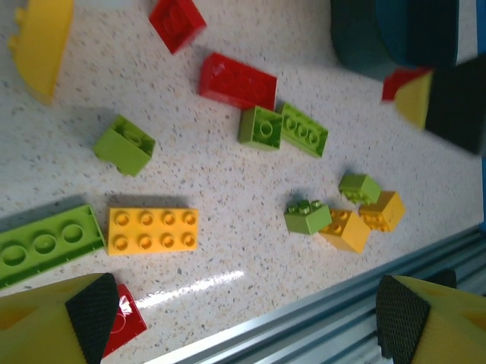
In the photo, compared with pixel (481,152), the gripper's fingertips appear lower.
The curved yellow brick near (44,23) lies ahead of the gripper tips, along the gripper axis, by 5 inches.
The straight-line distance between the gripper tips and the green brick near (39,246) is 6 inches.
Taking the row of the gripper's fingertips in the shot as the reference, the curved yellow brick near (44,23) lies above it.
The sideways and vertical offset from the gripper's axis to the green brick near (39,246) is 5 inches left and 2 inches down.
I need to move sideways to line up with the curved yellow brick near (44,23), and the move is 5 inches left.
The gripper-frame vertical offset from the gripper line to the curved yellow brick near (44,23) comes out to 3 inches up.
